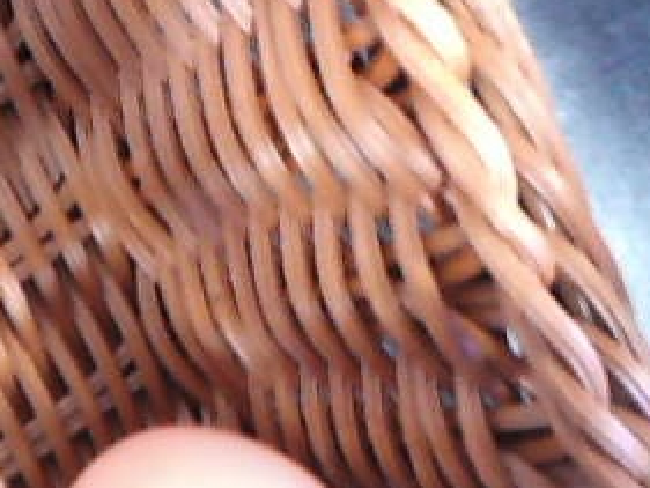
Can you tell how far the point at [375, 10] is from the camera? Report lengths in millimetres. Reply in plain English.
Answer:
Seen from the camera, the point at [375, 10] lies at a depth of 104 mm.
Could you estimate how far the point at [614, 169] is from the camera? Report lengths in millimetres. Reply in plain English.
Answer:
The point at [614, 169] sits 182 mm from the camera.
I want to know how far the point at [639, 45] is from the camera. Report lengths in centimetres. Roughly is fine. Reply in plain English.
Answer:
Relative to the camera, the point at [639, 45] sits at a depth of 18 cm.
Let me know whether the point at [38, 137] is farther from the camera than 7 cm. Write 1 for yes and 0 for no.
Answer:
1
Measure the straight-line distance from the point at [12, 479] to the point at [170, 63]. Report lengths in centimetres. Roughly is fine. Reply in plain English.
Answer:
The actual distance between the point at [12, 479] and the point at [170, 63] is close to 6 cm.
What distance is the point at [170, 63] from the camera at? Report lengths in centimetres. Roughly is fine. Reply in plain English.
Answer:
The distance from the camera to the point at [170, 63] is 13 cm.
